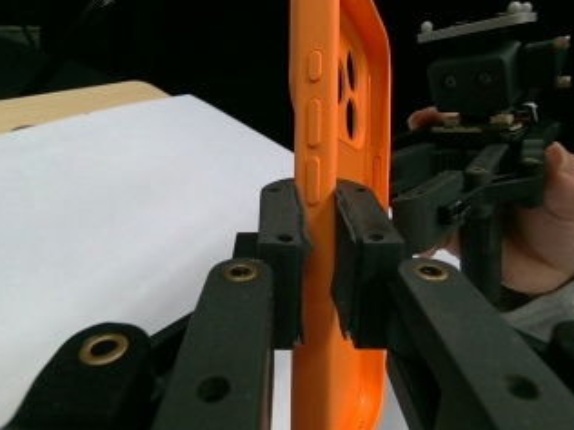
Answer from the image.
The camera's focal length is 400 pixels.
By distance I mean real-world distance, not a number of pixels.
the point at <157, 258> / the point at <313, 75> distance - 275 millimeters.
the point at <316, 66> or the point at <560, 225> in front - The point at <316, 66>.
distance camera to the point at <157, 258> - 338 millimeters.
